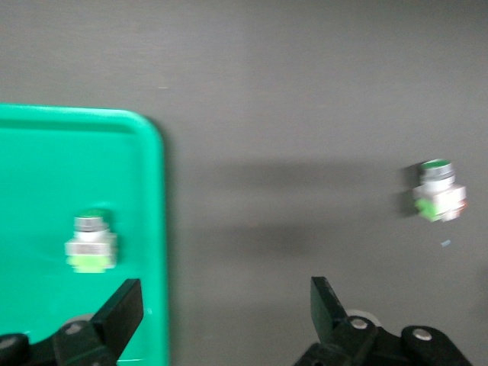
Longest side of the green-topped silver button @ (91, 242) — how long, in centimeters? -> about 6.7 centimeters
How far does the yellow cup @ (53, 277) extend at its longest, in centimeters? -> not in the image
